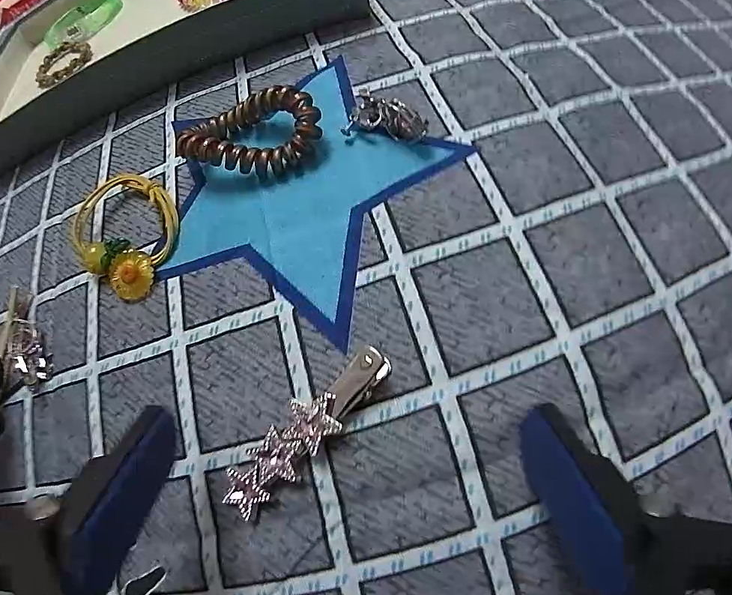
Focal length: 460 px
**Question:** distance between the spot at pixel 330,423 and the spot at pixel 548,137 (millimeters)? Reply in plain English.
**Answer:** Straight-line distance, the spot at pixel 330,423 to the spot at pixel 548,137: 129 mm.

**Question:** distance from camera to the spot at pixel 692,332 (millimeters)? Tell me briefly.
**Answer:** The spot at pixel 692,332 sits 119 mm from the camera.

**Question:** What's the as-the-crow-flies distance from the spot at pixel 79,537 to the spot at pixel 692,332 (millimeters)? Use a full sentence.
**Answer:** The real-world distance between the spot at pixel 79,537 and the spot at pixel 692,332 is approximately 167 mm.

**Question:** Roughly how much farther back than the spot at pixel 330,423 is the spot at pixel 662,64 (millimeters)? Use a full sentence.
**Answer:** In this image, the spot at pixel 662,64 is behind the spot at pixel 330,423 by roughly 49 mm.

